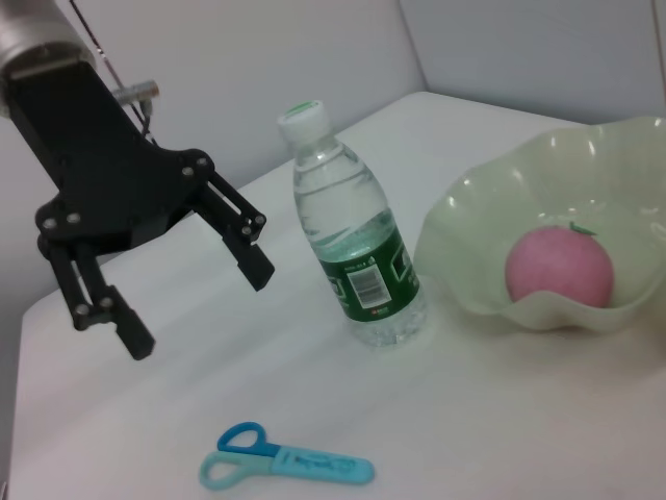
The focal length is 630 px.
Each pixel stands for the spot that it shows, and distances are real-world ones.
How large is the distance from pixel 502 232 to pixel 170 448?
29.3 cm

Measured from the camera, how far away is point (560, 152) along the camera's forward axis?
491 mm

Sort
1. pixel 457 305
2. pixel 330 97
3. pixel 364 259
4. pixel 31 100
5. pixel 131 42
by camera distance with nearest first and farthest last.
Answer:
pixel 31 100 → pixel 364 259 → pixel 457 305 → pixel 131 42 → pixel 330 97

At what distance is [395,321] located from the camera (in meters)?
0.439

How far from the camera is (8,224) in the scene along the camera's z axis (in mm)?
768

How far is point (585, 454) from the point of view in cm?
32.4

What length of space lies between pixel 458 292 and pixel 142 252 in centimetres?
51.0

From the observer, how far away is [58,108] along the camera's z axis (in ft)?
1.067

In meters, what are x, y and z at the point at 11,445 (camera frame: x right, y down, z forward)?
(-0.277, 0.164, 0.537)

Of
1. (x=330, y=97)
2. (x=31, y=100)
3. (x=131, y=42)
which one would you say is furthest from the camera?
(x=330, y=97)

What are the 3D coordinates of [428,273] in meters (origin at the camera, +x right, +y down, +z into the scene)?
(0.059, 0.015, 0.423)

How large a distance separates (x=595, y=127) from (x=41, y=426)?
515mm

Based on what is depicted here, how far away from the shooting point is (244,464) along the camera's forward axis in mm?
406

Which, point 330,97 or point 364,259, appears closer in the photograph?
point 364,259

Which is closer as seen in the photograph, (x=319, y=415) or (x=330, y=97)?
(x=319, y=415)

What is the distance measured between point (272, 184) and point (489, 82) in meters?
0.294

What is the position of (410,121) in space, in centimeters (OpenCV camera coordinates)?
(9.0, -16.7, 80.8)

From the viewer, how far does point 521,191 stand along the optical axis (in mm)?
494

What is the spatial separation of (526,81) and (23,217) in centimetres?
60.9

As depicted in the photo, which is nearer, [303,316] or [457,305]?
[457,305]

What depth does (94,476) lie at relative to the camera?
460 millimetres

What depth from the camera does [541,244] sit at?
1.258 feet

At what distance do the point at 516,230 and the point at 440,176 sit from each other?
17.2 centimetres
